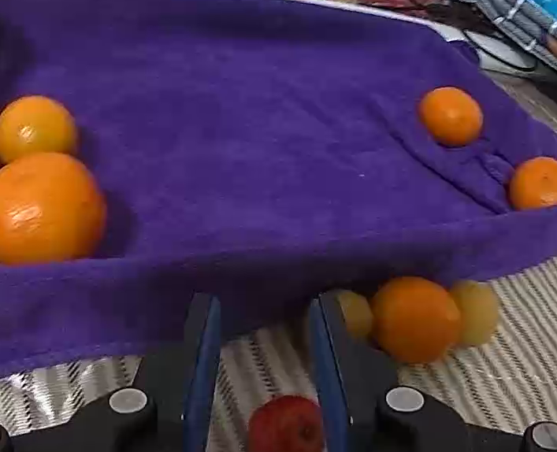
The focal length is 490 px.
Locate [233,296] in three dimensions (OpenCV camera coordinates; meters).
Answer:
(-0.014, 0.022, 0.149)

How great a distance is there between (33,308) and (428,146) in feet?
0.75

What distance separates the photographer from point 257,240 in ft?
0.64

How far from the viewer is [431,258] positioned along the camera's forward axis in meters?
0.18

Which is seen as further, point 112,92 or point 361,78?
point 361,78

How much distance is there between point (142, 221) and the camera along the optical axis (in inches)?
7.21

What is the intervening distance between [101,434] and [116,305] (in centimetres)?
6.9

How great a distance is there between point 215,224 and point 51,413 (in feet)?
0.32

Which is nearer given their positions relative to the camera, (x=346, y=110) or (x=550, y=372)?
(x=550, y=372)

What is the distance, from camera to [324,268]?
158 mm

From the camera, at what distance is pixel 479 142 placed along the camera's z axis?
0.29 meters

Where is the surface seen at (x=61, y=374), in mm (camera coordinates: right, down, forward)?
(-68, 48, 138)

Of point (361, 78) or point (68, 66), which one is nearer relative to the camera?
point (68, 66)

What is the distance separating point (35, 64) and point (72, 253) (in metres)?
0.15

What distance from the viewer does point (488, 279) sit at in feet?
0.73

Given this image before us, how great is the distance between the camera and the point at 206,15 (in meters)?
0.28

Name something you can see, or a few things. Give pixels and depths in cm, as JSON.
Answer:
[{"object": "purple towel", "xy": [231, 142], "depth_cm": 23.1}, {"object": "big orange", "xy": [39, 208], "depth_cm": 13.0}, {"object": "small red fruit", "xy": [284, 432], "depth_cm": 12.7}]

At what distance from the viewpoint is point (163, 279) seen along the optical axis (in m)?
0.14
